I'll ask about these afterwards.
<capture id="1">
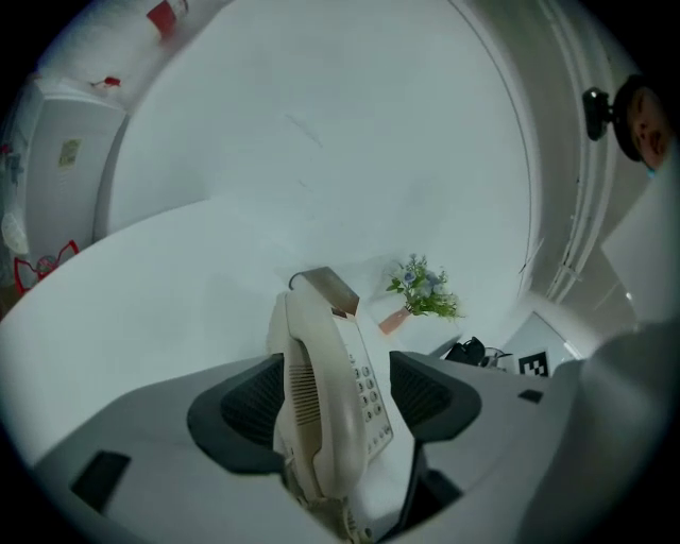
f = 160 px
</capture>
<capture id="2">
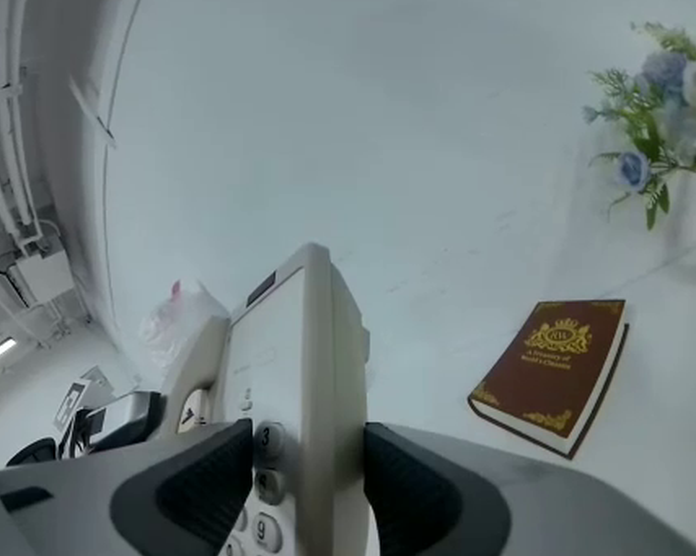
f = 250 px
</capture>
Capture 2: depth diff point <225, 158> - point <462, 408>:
17.3 cm
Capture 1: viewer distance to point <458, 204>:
56.2 cm
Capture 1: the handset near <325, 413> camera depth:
9.7 cm
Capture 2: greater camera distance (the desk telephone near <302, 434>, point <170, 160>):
point <170, 160>
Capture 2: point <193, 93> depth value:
49.6 cm
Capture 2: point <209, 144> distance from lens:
54.8 cm
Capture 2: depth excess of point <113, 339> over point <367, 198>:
236.3 cm
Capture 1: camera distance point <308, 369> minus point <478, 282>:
-79.4 cm
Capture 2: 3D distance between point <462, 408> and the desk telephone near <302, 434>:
39.6 cm
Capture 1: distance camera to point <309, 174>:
39.3 cm
